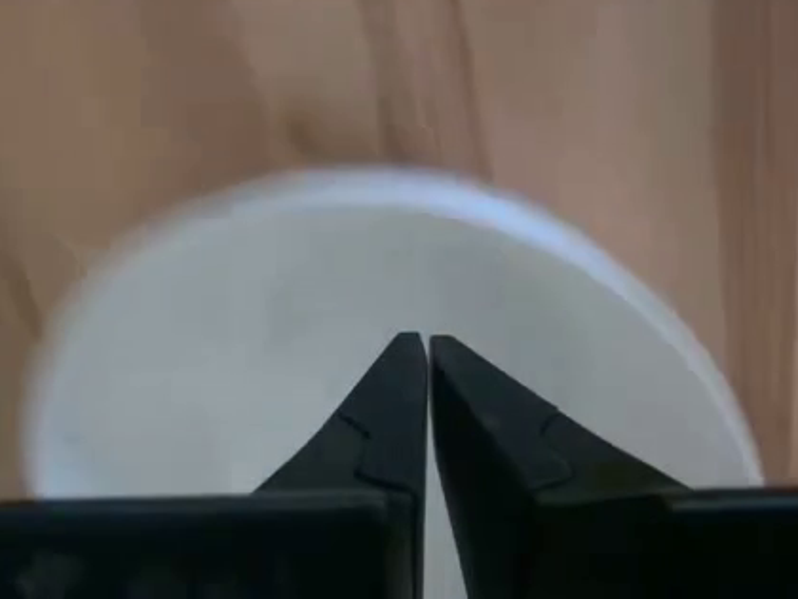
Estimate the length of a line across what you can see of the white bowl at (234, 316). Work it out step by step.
Physical size ≈ 20.7 cm
Edge pixels: (48, 336), (684, 325)
Size in the image = √((684 - 48)² + (336 - 325)²) = 636 px
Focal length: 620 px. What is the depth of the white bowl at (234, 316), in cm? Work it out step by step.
Depth = focal length × physical size / size in the image = 620 × 20.7 / 636 = 20.2 cm
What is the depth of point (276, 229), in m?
0.179
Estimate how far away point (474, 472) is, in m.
0.079
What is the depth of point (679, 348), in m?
0.169
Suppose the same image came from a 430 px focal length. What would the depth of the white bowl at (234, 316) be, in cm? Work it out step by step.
Depth = focal length × physical size / size in the image = 430 × 20.7 / 636 = 14.0 cm
